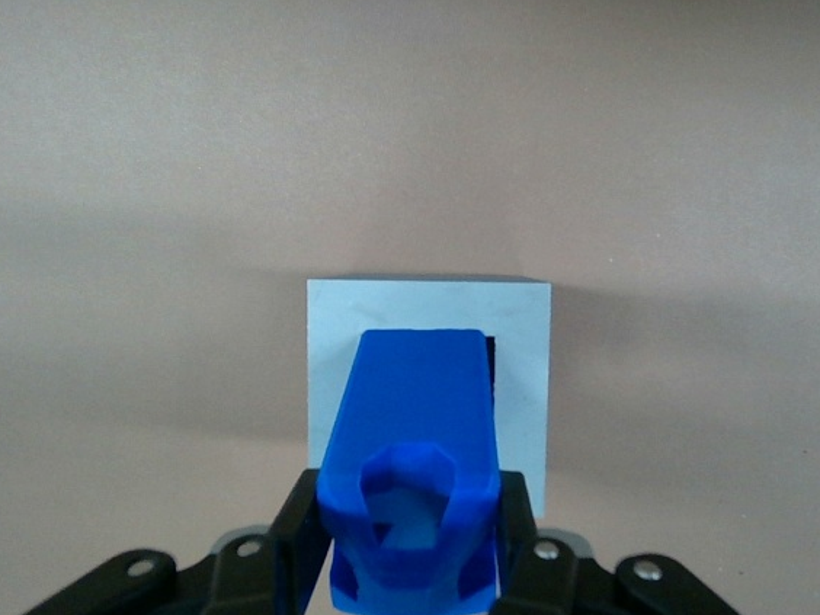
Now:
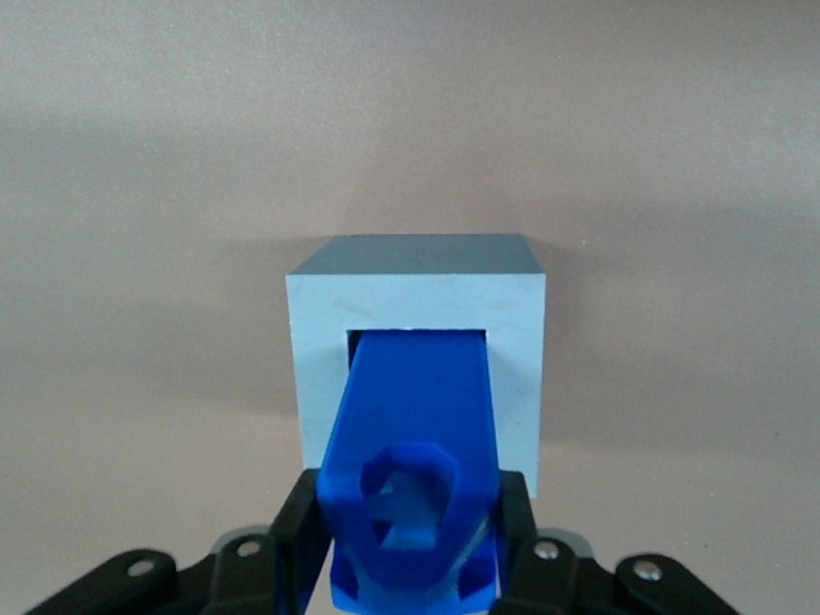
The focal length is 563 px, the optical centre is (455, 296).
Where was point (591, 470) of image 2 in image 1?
[601, 505]
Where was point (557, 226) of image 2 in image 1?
[566, 260]
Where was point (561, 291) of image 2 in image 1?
[571, 322]
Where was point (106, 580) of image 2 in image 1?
on the gripper
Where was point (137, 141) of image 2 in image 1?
[174, 174]
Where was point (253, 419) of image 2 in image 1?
[264, 449]
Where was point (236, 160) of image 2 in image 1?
[266, 193]
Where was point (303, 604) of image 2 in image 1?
on the gripper
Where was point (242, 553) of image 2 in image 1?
on the gripper
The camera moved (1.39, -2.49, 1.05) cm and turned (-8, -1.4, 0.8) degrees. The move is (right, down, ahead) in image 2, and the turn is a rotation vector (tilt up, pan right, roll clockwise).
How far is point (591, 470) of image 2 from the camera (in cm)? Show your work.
Same point in image 1: (601, 505)
Lens distortion: small
Corrected for the turn = (601, 505) rotated by (8, 1.4, -0.8) degrees = (612, 418)
Shift in y = 418 - 470 = -52 px
Pixels from centre = 418 - 296 = 122 px
Depth = (focal length × move down - pixels from centre × move ahead) / shift = (563 × (-2.49) - 122 × 1.05) / (-52) = (-1401.87 - 128.1) / (-52) = -1529.97 / (-52) = 29.4 cm
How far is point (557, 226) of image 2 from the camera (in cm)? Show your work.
Same point in image 1: (566, 260)
Lens distortion: small
Corrected for the turn = (566, 260) rotated by (8, 1.4, -0.8) degrees = (582, 178)
Shift in y = 178 - 226 = -48 px
Pixels from centre = 178 - 296 = -118 px
Depth = (focal length × move down - pixels from centre × move ahead) / shift = (563 × (-2.49) - (-118) × 1.05) / (-48) = (-1401.87 - (-123.9)) / (-48) = -1277.97 / (-48) = 26.6 cm
